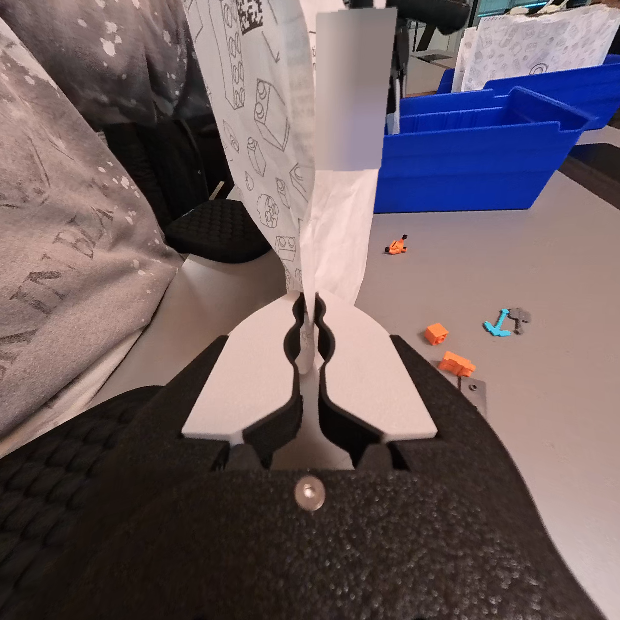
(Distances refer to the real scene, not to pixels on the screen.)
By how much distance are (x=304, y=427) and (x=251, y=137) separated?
0.173 m

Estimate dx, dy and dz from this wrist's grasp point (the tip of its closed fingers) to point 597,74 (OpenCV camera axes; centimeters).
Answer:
(50.2, -40.3, 31.0)

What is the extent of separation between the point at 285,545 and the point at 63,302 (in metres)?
0.253

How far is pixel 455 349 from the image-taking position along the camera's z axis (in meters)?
0.216

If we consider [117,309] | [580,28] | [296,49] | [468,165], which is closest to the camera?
[296,49]

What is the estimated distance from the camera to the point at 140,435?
0.063 meters

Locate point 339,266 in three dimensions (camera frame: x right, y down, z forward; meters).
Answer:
(0.015, -0.022, 0.131)

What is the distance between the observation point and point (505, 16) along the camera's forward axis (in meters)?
0.477

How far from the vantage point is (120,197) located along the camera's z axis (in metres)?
0.266

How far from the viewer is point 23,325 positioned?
0.600ft

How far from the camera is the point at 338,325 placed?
0.331 feet

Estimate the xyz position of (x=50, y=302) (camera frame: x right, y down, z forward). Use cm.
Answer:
(-19.6, -0.5, 19.7)

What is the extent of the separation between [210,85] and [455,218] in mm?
349

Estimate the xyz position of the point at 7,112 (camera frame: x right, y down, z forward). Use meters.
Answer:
(-0.218, -0.142, 0.188)

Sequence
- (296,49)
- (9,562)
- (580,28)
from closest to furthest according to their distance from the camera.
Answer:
(296,49)
(9,562)
(580,28)

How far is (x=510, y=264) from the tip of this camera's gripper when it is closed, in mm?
257

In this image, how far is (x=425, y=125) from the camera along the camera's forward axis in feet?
1.468

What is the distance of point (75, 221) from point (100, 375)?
0.135 m

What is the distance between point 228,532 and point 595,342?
0.291m

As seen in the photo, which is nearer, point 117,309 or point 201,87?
point 117,309

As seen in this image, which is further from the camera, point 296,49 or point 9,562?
point 9,562

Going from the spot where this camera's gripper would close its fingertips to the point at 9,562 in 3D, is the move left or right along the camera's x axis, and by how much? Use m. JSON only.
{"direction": "left", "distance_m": 0.156}

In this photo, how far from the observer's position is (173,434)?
0.208 feet

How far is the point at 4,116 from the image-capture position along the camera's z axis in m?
0.185

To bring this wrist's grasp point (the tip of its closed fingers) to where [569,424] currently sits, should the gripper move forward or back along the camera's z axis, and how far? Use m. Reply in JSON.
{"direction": "forward", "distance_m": 0.025}

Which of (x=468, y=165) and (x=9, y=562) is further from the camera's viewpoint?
(x=468, y=165)

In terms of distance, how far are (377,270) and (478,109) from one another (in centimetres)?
36.6
